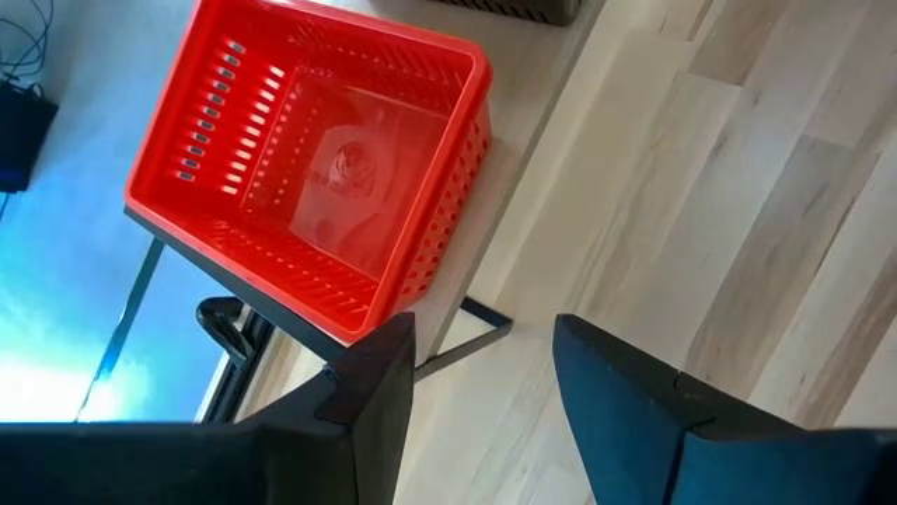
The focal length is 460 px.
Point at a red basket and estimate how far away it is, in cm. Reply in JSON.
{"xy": [306, 169], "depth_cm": 25.0}
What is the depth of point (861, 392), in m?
0.274
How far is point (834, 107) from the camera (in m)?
0.292
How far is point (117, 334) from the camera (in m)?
1.797
